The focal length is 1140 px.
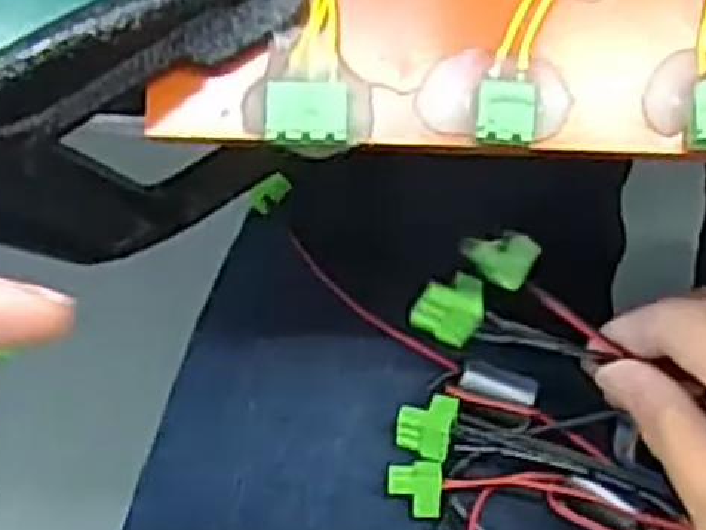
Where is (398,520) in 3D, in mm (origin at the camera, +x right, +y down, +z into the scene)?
(15, 85, 382)

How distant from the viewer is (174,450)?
42.7 cm

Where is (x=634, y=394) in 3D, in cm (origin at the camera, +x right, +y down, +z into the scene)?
(8.7, 4.0, 34.7)

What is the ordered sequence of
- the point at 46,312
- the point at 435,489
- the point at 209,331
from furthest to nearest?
the point at 209,331, the point at 435,489, the point at 46,312

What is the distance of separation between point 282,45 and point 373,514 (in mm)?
189

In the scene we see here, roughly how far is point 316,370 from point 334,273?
0.114 feet

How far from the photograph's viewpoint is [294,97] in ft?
0.79

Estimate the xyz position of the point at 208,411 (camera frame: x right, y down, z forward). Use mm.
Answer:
(-51, 53, 416)

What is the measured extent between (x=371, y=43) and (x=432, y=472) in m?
0.18

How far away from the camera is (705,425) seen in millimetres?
325

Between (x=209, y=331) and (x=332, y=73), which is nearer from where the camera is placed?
(x=332, y=73)

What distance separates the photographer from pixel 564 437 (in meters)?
0.40

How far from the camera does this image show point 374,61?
0.25 meters

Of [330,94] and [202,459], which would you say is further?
[202,459]

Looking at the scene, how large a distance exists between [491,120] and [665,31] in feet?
0.15

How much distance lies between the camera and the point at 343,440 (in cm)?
38.9

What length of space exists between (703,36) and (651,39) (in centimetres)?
1.1

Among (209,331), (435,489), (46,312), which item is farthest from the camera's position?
(209,331)

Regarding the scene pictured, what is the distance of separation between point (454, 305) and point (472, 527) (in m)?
0.09

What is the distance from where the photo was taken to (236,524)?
15.29 inches

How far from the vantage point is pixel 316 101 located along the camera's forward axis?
0.24 metres

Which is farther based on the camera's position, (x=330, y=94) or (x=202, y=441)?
(x=202, y=441)

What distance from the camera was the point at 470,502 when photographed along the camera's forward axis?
388 mm
